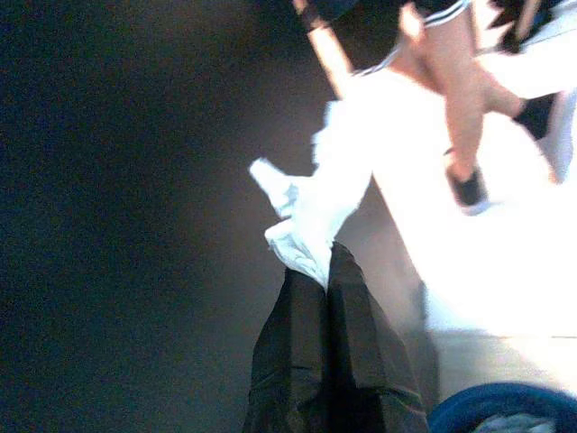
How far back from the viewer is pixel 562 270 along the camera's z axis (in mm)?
793

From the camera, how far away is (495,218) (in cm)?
93.7

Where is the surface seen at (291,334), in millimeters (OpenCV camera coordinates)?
(0, 21, 66)

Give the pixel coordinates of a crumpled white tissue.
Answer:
(310, 207)

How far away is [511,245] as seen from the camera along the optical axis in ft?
2.868

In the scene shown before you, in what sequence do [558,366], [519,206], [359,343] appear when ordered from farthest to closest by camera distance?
[519,206] > [558,366] > [359,343]

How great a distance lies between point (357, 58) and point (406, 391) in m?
0.722

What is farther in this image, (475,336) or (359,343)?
(475,336)

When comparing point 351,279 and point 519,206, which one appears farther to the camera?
point 519,206

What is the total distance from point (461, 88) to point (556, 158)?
30.5cm

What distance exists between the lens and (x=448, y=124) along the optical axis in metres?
0.840

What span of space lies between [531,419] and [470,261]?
1.337 ft

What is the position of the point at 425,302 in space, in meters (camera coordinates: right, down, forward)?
(0.320, 0.208, 0.868)

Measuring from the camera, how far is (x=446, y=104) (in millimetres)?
814

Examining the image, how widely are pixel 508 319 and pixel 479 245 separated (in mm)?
196

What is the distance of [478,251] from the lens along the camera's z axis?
2.966 feet

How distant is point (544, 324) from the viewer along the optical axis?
29.61 inches

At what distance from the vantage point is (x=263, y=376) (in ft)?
0.210
